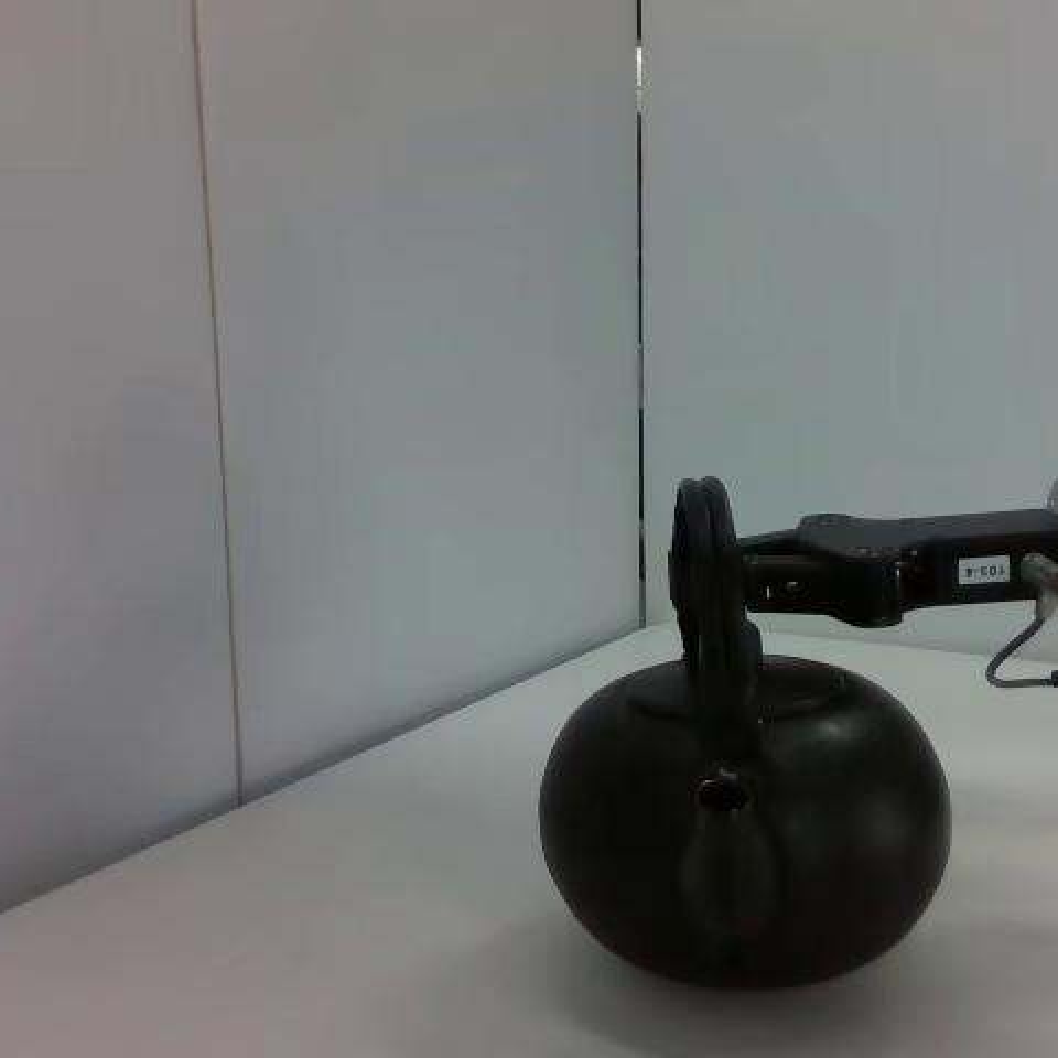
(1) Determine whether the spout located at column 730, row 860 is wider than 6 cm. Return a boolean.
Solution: false
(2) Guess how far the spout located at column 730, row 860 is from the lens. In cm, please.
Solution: 38.8 cm
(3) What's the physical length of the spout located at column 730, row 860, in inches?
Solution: 1.8 in
